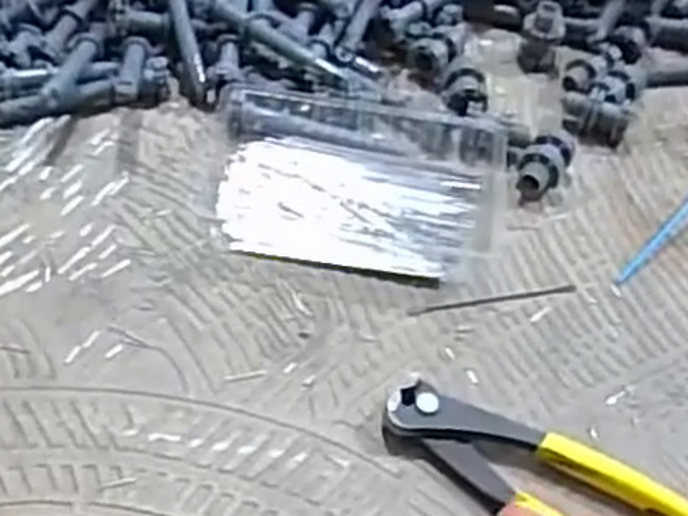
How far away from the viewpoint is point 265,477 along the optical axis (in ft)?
1.271

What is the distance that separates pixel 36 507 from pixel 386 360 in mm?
158

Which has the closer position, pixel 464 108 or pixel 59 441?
pixel 59 441

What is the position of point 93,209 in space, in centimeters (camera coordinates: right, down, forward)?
(-12.2, -2.3, 47.2)

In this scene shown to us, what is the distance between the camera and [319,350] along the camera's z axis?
43.2 centimetres

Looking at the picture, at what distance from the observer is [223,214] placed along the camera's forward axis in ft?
1.575

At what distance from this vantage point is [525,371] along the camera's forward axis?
437mm

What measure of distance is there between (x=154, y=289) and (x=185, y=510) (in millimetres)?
112

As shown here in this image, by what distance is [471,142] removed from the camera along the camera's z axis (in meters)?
0.519

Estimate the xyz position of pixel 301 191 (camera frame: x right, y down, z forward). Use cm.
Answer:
(-2.2, -3.4, 49.4)

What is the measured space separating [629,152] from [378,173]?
14.6 cm

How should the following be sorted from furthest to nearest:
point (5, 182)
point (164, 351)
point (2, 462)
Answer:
point (5, 182)
point (164, 351)
point (2, 462)

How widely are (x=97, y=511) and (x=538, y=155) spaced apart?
0.280 metres

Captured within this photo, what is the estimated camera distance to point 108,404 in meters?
0.402

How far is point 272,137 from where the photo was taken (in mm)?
513

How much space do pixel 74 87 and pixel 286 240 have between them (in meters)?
0.140

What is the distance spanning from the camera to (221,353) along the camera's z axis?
0.424m

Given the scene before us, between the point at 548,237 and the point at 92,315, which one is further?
the point at 548,237

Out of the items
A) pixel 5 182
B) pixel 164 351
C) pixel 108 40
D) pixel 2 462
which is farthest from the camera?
pixel 108 40

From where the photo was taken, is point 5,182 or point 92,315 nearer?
point 92,315

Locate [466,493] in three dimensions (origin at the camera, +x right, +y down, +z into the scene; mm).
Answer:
(48, 94, 386)

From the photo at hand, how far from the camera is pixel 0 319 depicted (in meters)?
0.424

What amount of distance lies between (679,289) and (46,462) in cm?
30.4
